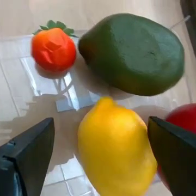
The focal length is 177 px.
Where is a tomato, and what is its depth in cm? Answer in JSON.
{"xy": [53, 48], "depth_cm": 11.6}
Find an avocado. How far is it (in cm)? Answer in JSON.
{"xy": [134, 53], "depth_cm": 11.1}
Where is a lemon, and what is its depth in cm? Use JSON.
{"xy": [113, 147], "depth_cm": 10.1}
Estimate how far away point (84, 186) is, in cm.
14.6
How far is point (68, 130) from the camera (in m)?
0.15
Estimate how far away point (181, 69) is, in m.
0.11
